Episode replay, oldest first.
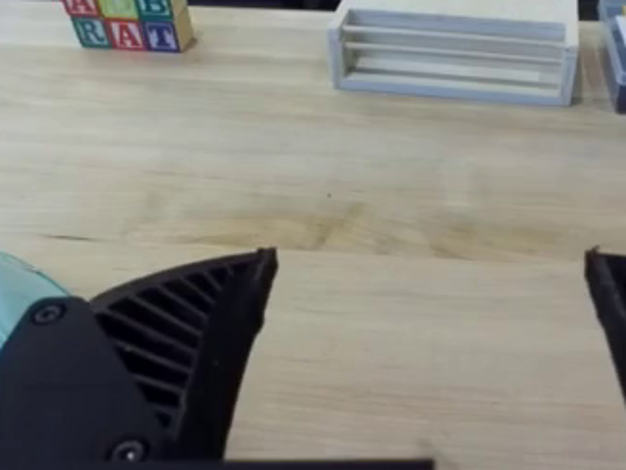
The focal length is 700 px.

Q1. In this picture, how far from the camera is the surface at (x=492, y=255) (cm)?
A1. 40 cm

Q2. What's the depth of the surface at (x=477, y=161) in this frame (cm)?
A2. 46 cm

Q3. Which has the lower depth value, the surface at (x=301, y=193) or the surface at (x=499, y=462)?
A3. The surface at (x=499, y=462)

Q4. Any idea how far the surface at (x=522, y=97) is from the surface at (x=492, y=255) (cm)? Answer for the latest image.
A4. 17 cm

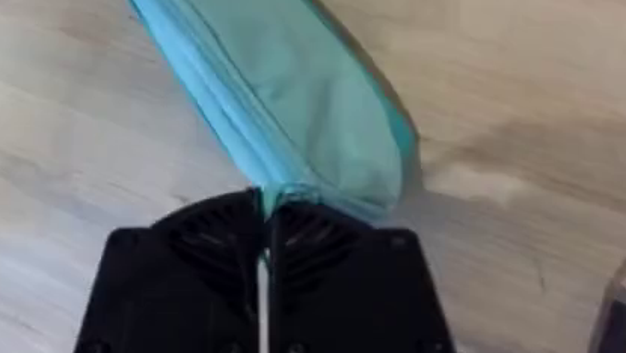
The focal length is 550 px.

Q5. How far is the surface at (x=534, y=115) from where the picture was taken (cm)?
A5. 28 cm

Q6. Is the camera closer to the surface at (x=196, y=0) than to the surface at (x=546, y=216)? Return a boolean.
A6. True

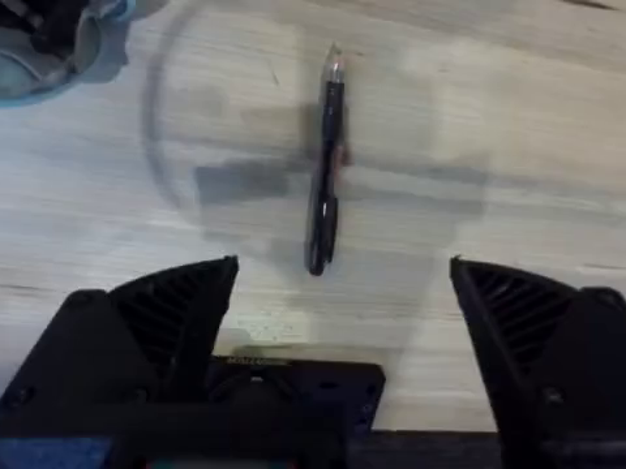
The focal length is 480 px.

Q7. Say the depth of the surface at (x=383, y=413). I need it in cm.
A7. 40 cm

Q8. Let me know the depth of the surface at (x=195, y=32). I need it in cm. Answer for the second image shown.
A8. 23 cm

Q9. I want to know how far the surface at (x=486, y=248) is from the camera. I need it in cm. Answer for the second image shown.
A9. 29 cm

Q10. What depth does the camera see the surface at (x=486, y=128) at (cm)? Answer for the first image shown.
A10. 49 cm

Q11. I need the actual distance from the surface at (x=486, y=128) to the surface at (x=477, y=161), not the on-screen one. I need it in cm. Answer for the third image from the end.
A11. 4 cm

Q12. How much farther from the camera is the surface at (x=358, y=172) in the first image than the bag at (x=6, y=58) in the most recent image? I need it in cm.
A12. 26 cm

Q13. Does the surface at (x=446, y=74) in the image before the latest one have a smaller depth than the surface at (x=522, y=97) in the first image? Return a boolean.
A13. True

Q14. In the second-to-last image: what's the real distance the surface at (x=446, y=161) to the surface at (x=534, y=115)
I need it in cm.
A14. 5 cm

